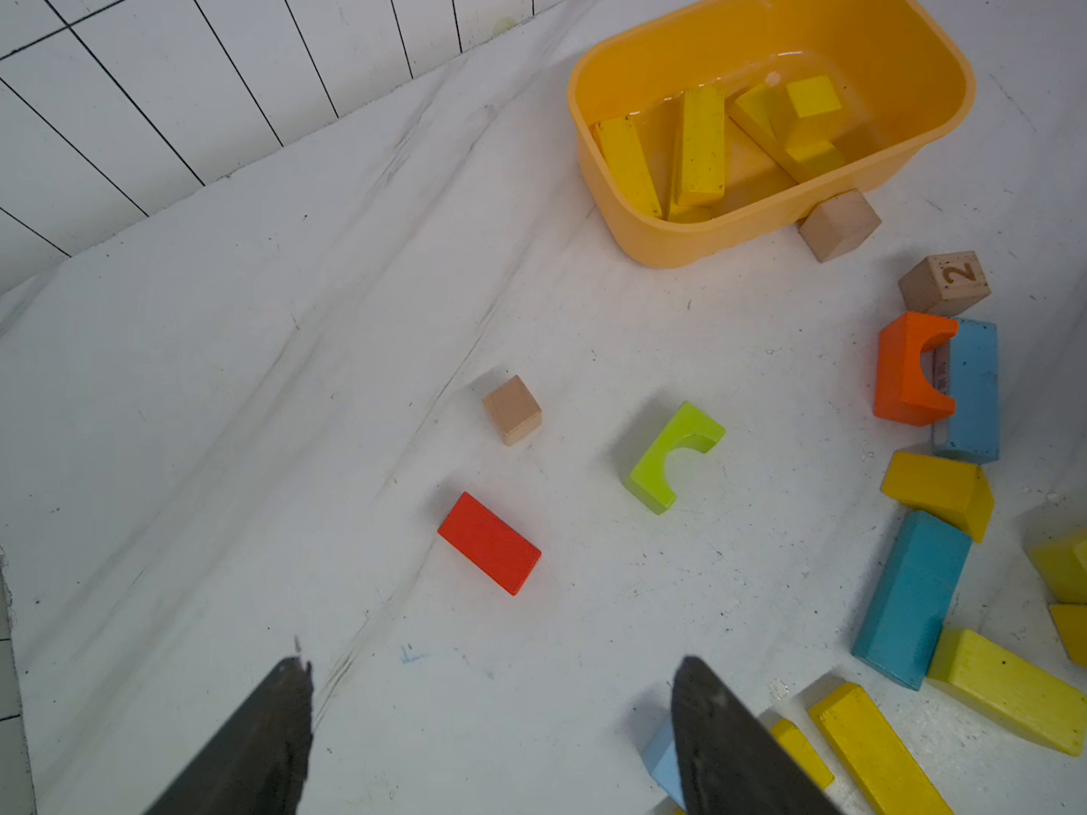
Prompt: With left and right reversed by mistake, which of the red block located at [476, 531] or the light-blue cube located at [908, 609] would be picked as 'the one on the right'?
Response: the red block

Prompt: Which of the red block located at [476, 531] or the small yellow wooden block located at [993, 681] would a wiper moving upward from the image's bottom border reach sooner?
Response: the small yellow wooden block

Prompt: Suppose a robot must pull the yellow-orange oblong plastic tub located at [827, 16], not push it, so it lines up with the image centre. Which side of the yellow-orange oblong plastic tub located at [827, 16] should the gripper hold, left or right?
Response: left

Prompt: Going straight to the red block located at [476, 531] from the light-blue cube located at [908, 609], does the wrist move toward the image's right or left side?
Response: left

